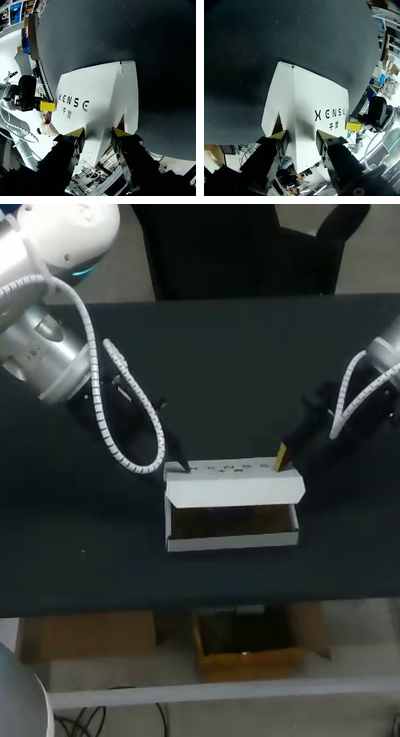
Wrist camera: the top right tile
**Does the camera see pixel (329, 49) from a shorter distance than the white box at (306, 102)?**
No.

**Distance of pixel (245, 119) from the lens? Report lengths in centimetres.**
13.7 cm.

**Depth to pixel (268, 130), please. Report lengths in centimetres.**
14.0 cm.

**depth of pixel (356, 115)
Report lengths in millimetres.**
952 mm.

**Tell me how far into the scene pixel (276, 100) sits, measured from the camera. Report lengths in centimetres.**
12.0 cm.

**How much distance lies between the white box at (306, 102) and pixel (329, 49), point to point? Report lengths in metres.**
0.138 m.

